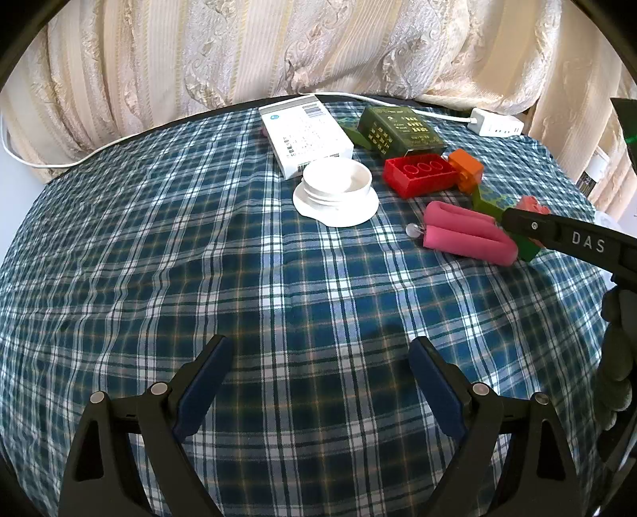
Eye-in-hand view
Does the surface at x=149, y=273 appear closer to the camera than the surface at x=200, y=328 in this picture? Return a boolean.
=> False
From this vantage point, how far off is the surface at x=301, y=473?
=> 83 millimeters
How do the surface at x=284, y=210 and the surface at x=470, y=308 compare, which is closer to the camera?
=> The surface at x=470, y=308
What depth does the camera see the surface at x=289, y=368 at?
=> 112 millimeters
